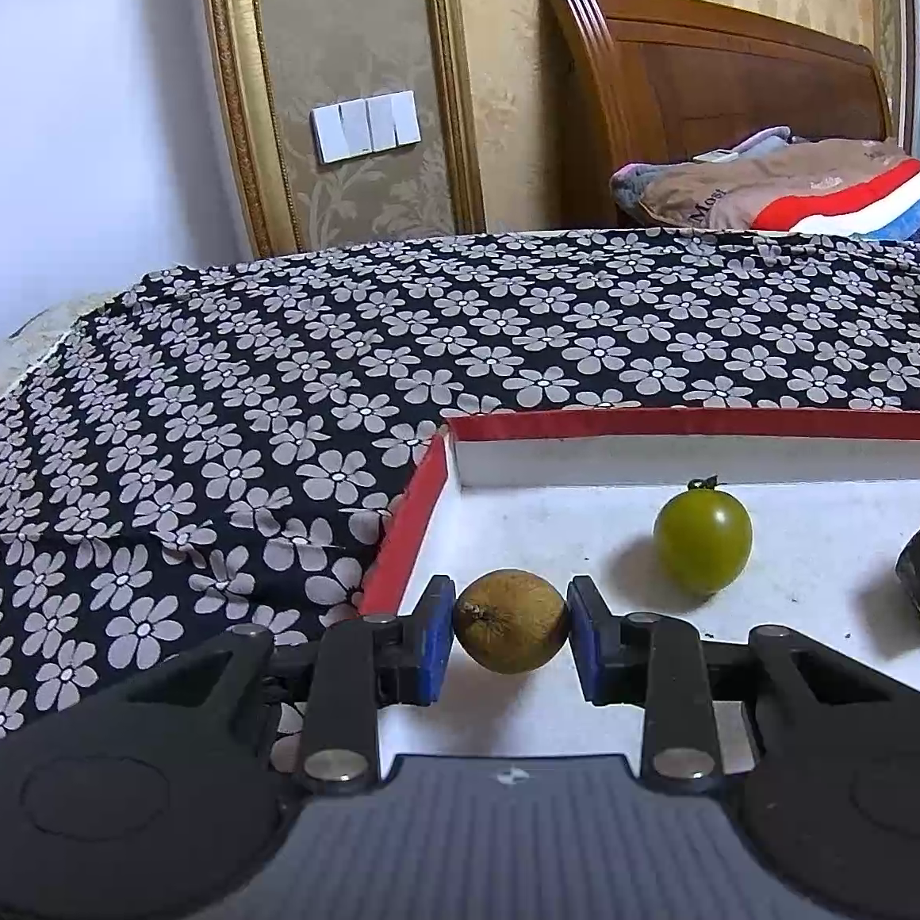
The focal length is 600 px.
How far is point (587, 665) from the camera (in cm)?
10.5
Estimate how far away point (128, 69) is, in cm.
59.7
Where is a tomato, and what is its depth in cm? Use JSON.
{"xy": [703, 537], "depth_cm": 18.3}
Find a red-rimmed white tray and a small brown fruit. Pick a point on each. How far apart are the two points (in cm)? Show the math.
Red-rimmed white tray: at (557, 494), depth ~ 23.9 cm
Small brown fruit: at (509, 619), depth ~ 13.9 cm
Difference across the image ~ 3.0 cm
Depth difference = 23.9 - 13.9 = 10.0 cm
Distance = sqrt(difference across the image**2 + depth difference**2) = sqrt(3.0**2 + 10.0**2) = 10.4 cm
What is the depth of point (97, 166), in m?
0.64
